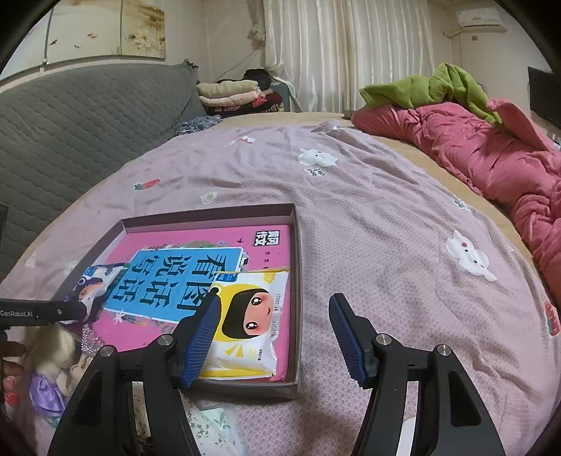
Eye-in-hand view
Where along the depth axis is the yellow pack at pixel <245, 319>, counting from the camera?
160 mm
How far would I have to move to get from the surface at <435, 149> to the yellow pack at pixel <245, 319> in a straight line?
769 mm
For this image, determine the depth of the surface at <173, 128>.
1110 mm
